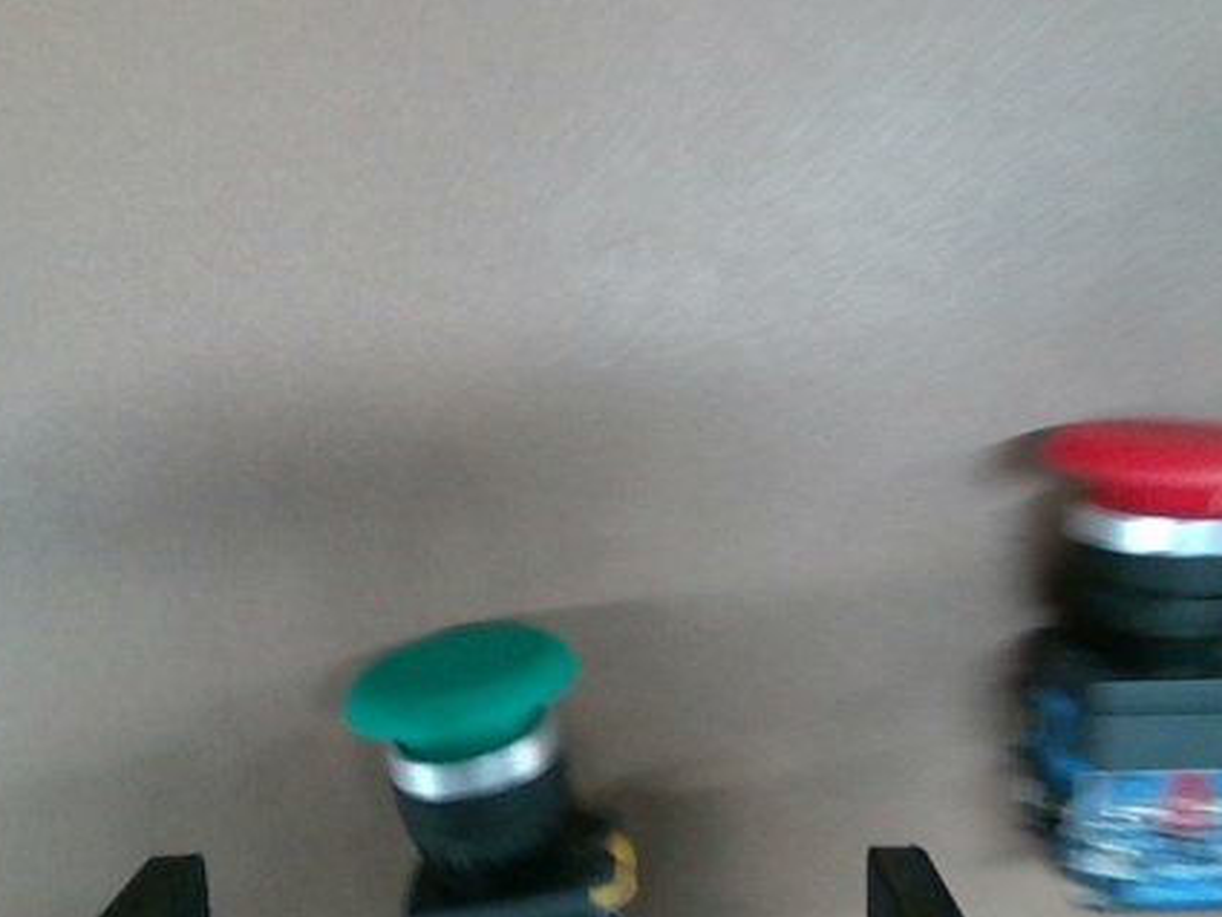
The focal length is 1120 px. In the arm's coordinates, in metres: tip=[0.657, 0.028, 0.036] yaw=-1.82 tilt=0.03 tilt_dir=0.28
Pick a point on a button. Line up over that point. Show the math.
Button: at (500, 889)
Spot straight below the gripper: (544, 832)
Gap right in the picture ≈ -0.006 m
Gap up in the picture ≈ -0.008 m
Picture right, in the arm's axes = (cos(yaw), sin(yaw)) = (cos(-1.82), sin(-1.82)) = (-0.247, -0.969)
Picture up, in the arm's axes = (-sin(yaw), cos(yaw)) = (0.969, -0.247)
Move = gap right × picture right + gap up × picture up = -0.006 × (-0.247, -0.969) + (-0.008) × (0.969, -0.247) = (-0.006, 0.008) m
Goal = tip + move = (0.657, 0.028) + (-0.006, 0.008) = (0.651, 0.036) m
Length of the move = √((-0.006)² + 0.008²) = 0.010 m
Lined up before moving (within 0.02 m)? 0.010 < 0.02, so yes
